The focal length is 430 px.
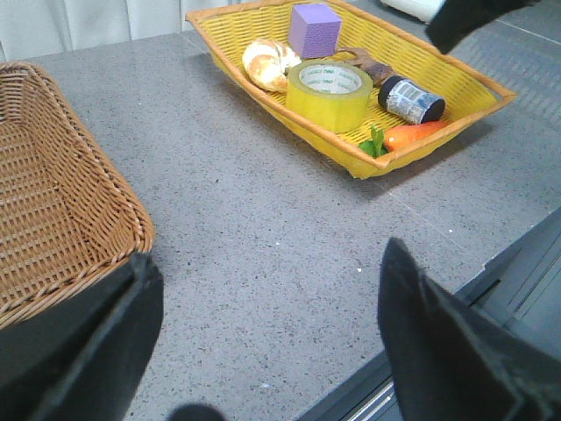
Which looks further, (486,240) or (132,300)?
(486,240)

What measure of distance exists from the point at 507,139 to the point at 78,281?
0.555 meters

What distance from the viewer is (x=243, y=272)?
1.262 ft

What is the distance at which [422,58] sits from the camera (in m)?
0.644

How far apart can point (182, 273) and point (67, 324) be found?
31.1cm

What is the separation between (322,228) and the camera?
434 millimetres

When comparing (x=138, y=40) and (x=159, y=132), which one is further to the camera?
(x=138, y=40)

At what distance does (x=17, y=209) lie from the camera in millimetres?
397

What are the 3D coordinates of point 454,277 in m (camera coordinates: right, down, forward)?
(0.161, 0.080, 0.401)

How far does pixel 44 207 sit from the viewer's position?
40.1 centimetres

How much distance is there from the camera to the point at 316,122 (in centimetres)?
54.1

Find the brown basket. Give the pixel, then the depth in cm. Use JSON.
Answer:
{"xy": [53, 218], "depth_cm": 39.3}

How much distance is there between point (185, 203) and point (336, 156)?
0.168 meters

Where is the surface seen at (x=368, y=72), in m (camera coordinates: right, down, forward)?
(0.131, -0.178, 0.647)

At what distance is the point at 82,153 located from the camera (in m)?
0.398

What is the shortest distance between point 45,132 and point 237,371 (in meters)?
0.321

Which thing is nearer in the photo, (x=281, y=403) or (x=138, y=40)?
(x=281, y=403)

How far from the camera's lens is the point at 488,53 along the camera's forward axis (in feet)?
2.688
